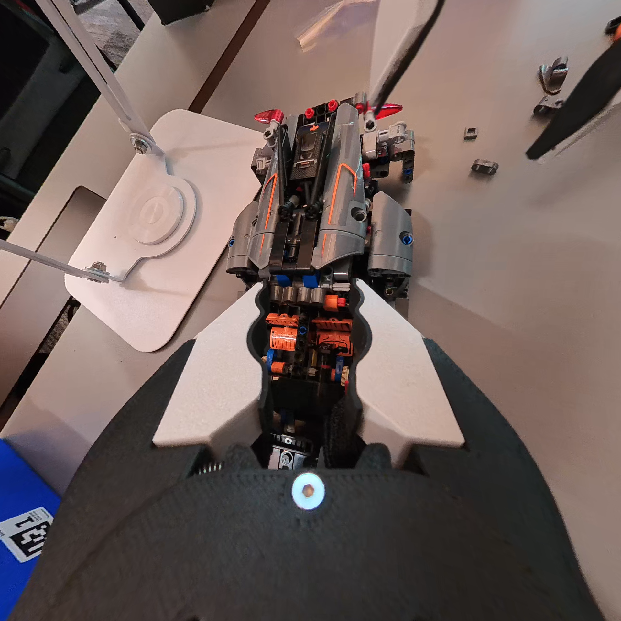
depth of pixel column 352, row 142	14.3 centimetres
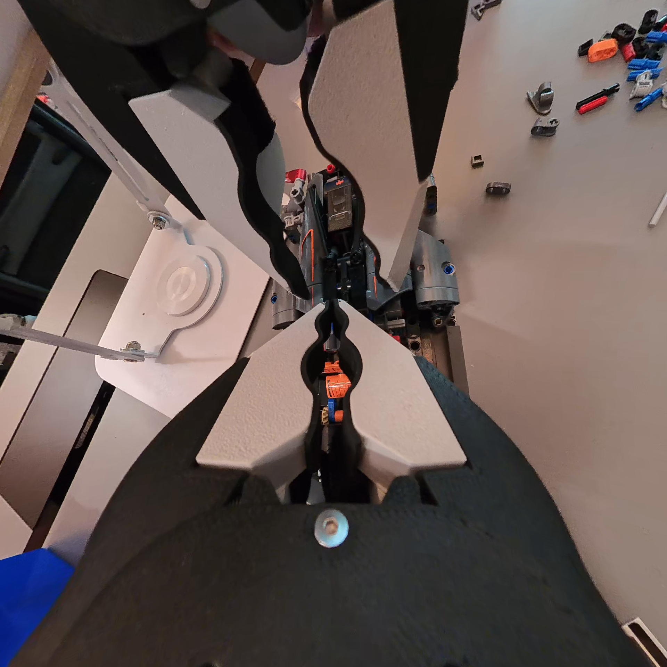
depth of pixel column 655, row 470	14.5 centimetres
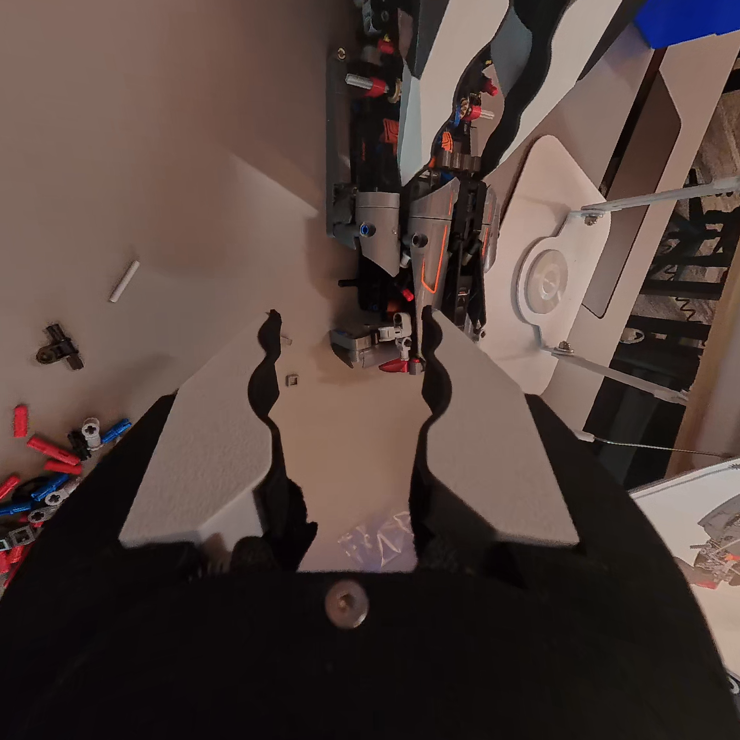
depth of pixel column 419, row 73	14.8 centimetres
